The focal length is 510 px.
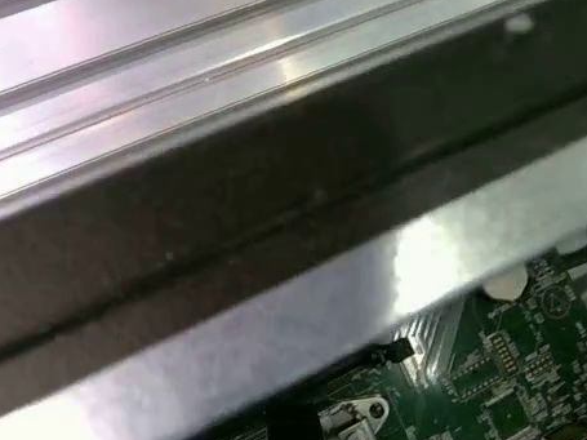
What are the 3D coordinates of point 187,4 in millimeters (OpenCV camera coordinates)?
(-46, -93, 218)

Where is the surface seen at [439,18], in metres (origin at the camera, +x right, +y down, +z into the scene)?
(0.067, -0.093, 0.241)

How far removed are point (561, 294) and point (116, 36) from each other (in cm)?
20.9

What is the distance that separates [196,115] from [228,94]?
0.055 ft

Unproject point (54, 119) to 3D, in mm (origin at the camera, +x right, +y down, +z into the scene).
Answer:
(-96, -41, 201)

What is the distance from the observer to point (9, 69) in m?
0.199

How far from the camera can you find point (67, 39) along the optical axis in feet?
0.674

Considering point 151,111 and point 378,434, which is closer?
point 378,434

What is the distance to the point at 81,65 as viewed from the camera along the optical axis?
0.205 meters

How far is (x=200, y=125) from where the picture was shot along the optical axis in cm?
21.1

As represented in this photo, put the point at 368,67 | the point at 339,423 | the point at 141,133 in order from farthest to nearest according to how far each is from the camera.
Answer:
the point at 368,67, the point at 141,133, the point at 339,423

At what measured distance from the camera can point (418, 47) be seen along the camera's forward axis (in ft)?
0.768

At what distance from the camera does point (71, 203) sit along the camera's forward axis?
0.194 meters

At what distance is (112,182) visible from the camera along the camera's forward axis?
0.199m

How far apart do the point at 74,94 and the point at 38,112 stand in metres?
0.016

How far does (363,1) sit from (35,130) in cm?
15.4

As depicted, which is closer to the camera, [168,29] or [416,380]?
[416,380]

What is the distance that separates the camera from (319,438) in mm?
123

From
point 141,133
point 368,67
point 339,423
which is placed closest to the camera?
point 339,423

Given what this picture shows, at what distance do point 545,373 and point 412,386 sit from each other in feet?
0.179

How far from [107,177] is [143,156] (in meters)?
0.017

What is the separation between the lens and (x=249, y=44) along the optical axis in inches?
8.75
